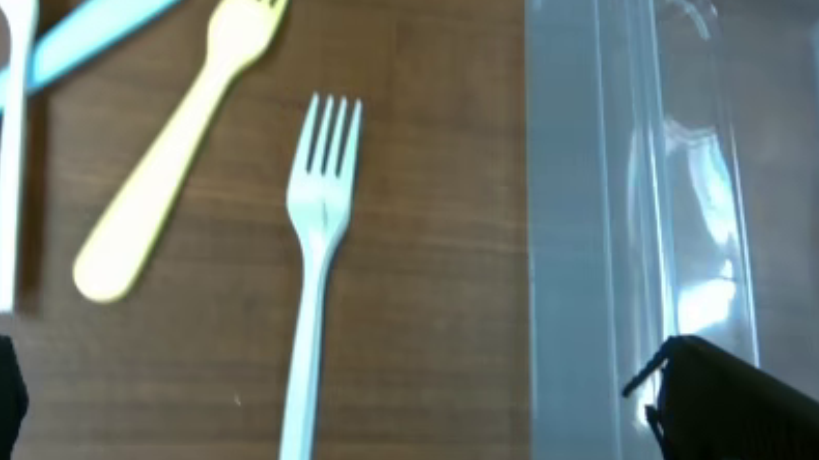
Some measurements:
**Would pulling the fork at pixel (247, 15) toward the cream handle at pixel (119, 243) mean dragging it to the left in the image?**
yes

**To slide the fork at pixel (247, 15) toward the centre of the photo, which side of it should you push on, right or left?**
left

**To put the cream handle at pixel (119, 243) at the image centre by sliding the object itself, should it move left or right?**
right

